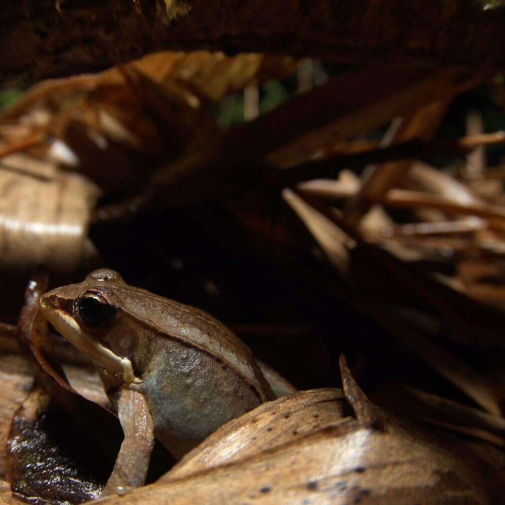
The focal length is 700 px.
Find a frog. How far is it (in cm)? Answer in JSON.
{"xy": [156, 366], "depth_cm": 11.3}
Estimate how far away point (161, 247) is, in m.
0.145
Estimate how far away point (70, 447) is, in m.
0.107
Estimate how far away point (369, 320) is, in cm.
13.7
